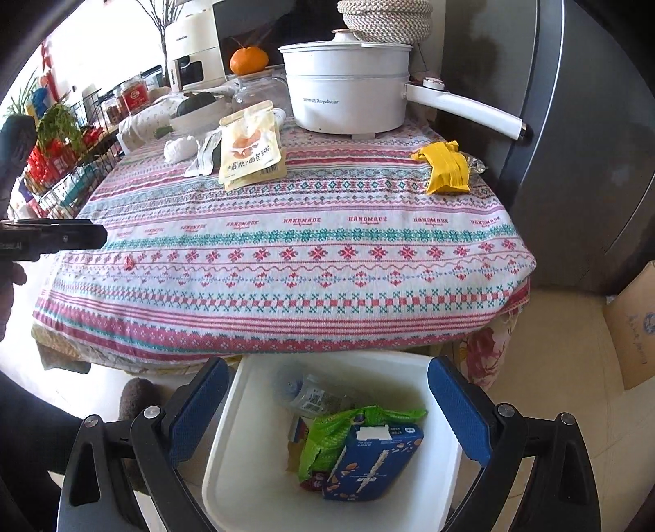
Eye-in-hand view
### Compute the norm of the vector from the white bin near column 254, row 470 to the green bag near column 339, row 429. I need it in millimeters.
Approximately 117 millimeters

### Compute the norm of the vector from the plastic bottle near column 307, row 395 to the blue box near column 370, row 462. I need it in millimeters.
Approximately 124 millimeters

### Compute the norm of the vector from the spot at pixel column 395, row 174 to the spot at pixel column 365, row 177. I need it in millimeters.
Approximately 44 millimeters

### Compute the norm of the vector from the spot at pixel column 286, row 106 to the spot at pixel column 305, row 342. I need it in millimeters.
Approximately 516 millimeters

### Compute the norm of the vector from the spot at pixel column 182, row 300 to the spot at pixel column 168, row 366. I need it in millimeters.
Approximately 86 millimeters

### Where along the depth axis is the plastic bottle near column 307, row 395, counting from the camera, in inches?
Approximately 10.3 inches

